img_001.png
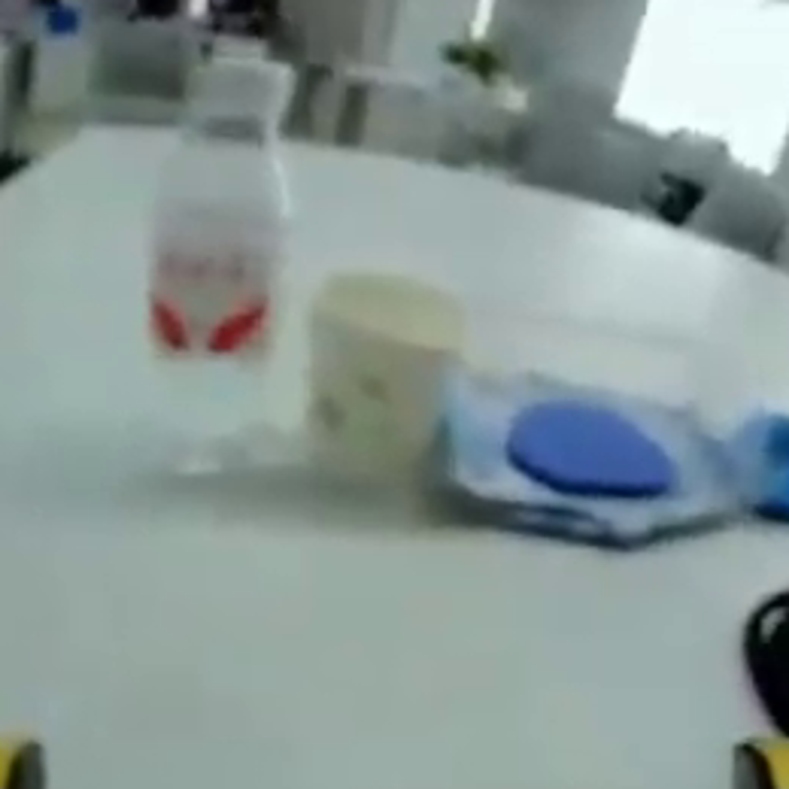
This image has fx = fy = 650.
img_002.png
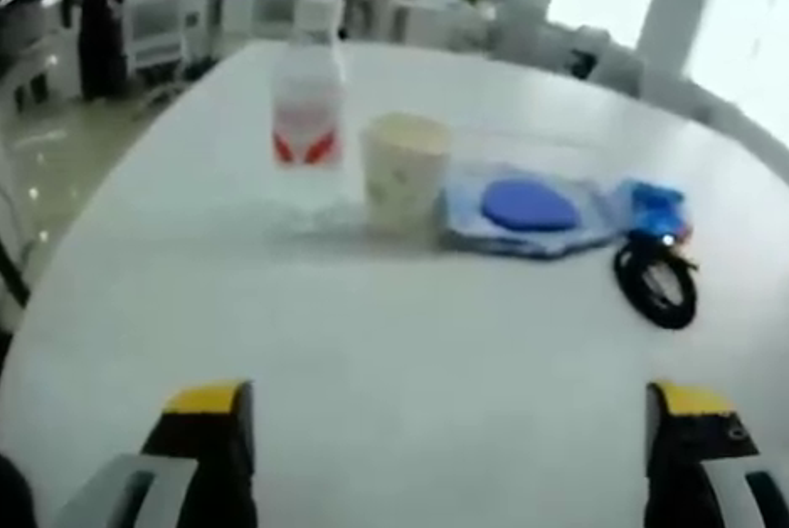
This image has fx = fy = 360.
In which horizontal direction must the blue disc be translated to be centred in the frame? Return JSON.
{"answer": "left"}
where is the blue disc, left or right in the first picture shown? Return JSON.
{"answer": "right"}
